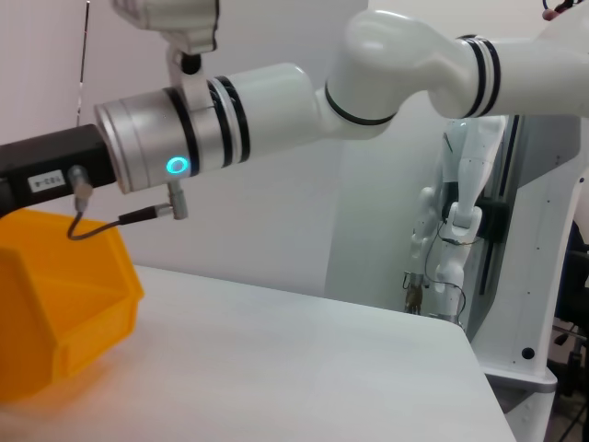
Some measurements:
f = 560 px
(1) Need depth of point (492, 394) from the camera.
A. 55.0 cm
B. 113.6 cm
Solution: A. 55.0 cm
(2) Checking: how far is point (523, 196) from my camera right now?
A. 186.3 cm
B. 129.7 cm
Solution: A. 186.3 cm
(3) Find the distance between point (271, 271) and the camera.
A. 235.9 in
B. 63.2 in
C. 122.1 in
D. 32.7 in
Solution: D. 32.7 in
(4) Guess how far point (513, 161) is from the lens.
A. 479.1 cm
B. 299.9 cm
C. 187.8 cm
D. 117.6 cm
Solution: C. 187.8 cm
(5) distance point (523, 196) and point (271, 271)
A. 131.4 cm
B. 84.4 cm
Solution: A. 131.4 cm
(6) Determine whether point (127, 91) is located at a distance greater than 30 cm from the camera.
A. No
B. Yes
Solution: B. Yes
